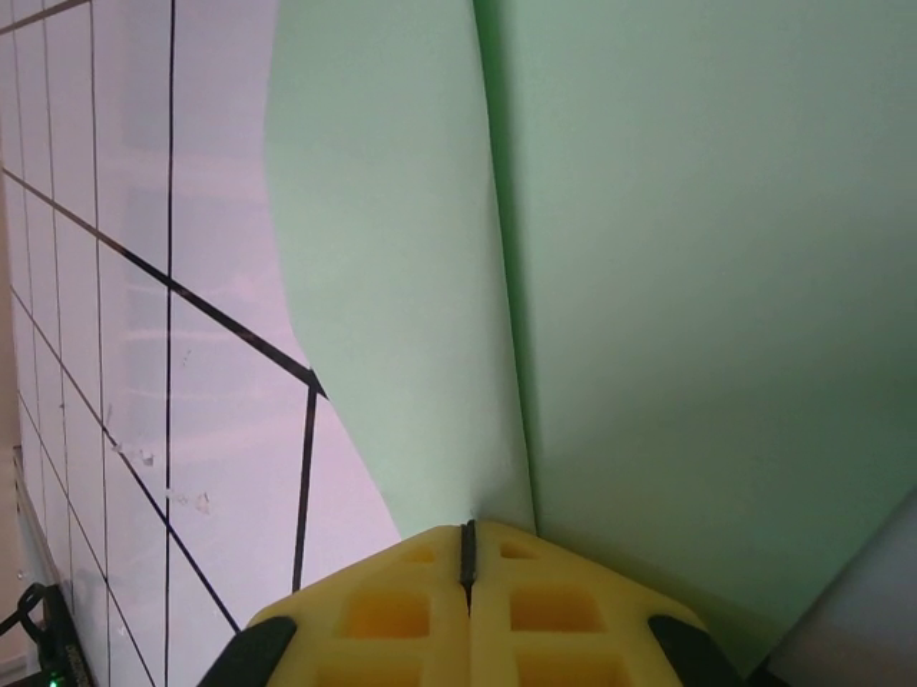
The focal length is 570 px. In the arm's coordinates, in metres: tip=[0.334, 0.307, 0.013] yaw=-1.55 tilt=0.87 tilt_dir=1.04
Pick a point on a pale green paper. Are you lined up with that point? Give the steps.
Pale green paper: at (380, 171)
Spot straight below the gripper: (491, 549)
Error right in the picture ≈ -0.021 m
Error up in the picture ≈ 0.067 m
Picture right, in the arm's axes = (cos(yaw), sin(yaw)) = (cos(-1.55), sin(-1.55)) = (0.021, -1.000)
Picture up, in the arm's axes = (-sin(yaw), cos(yaw)) = (1.000, 0.021)
Move = error right · picture right + error up · picture up = -0.021 · (0.021, -1.000) + 0.067 · (1.000, 0.021) = (0.067, 0.022) m
New position = tip + move = (0.334, 0.307) + (0.067, 0.022) = (0.401, 0.329) m
Length of the move = √(0.067² + 0.022²) = 0.071 m
Lined up (within 0.02 m)? 0.071 ≥ 0.02, so no
